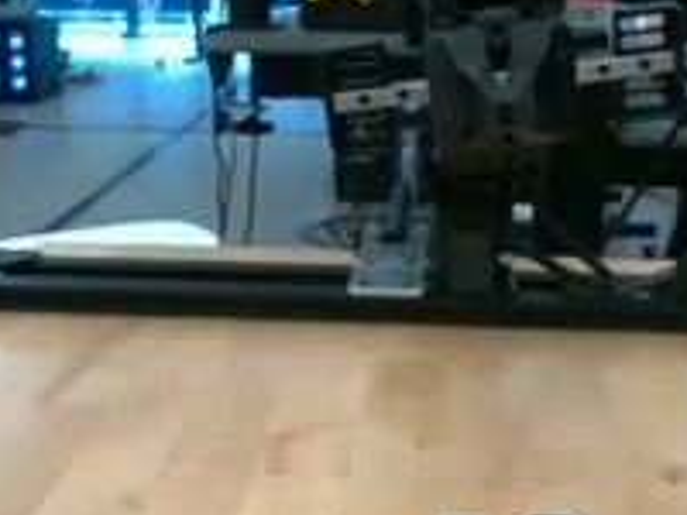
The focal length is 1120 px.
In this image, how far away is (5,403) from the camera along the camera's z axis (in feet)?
2.107

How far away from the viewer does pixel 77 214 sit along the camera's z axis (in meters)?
4.186

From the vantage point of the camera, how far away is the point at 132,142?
536.1cm

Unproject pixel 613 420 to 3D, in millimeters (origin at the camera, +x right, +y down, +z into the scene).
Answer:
(152, 92, 613)

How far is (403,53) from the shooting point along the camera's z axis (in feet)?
1.930

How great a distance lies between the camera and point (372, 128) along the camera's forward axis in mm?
592

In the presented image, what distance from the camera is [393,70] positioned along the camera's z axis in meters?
0.587

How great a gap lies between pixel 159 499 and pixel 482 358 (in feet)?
0.853

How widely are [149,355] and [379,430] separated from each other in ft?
0.615

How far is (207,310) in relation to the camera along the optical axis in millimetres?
788

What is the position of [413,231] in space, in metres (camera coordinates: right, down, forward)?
(0.055, -0.018, 0.861)

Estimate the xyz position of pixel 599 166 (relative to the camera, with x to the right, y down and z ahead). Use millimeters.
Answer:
(258, -90, 1120)

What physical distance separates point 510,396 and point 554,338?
0.113 m

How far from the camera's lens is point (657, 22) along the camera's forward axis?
1.860ft

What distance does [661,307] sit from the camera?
0.759m
